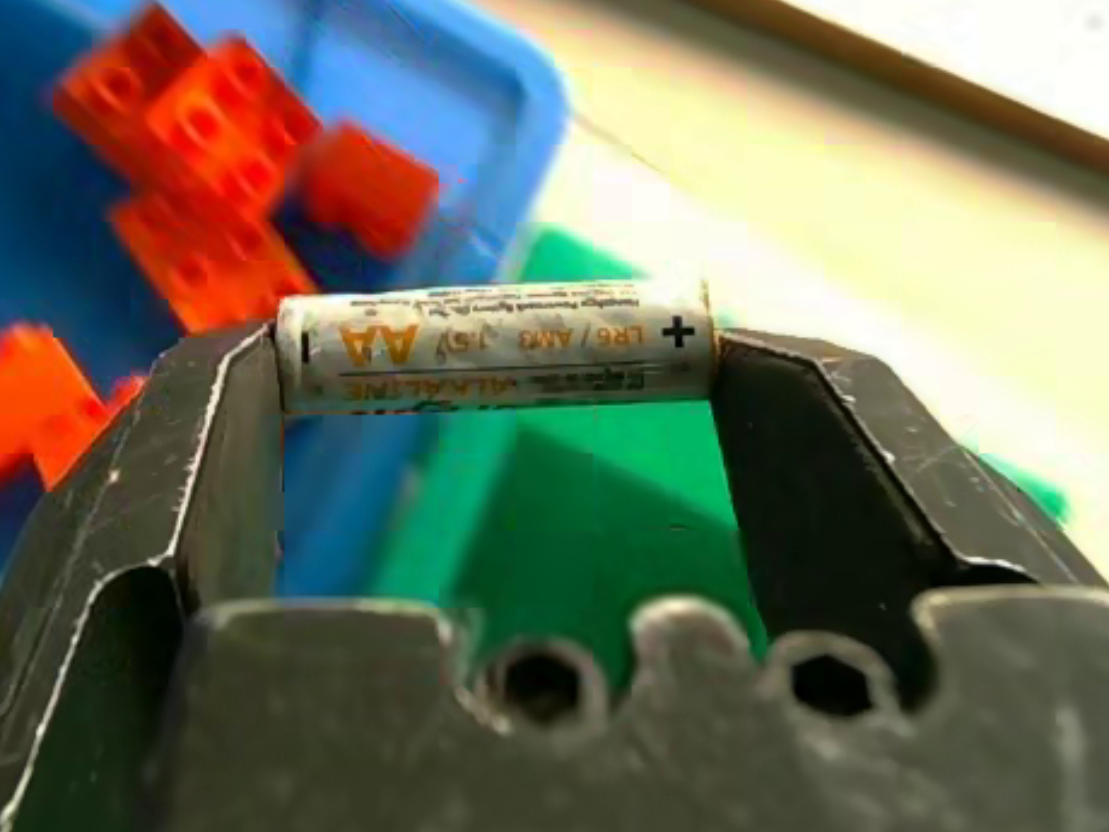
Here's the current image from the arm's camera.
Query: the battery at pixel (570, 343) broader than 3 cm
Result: nope
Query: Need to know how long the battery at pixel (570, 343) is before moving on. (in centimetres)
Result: 4.8
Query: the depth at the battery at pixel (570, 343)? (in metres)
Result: 0.105
